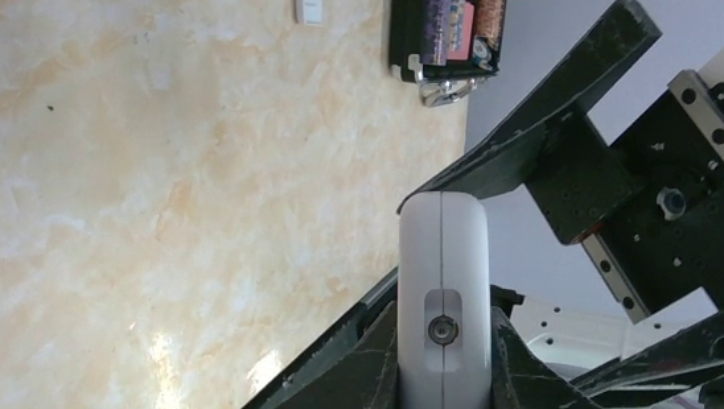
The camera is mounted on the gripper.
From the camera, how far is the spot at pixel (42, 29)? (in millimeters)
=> 262 millimeters.
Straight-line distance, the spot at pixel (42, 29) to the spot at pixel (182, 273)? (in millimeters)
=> 151 millimeters.
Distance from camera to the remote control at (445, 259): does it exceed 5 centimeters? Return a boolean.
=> True
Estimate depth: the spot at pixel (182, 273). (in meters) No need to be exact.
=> 0.36 meters.
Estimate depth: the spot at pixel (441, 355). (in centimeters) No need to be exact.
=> 10 centimeters.
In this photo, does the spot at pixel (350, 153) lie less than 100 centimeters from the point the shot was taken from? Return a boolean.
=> True
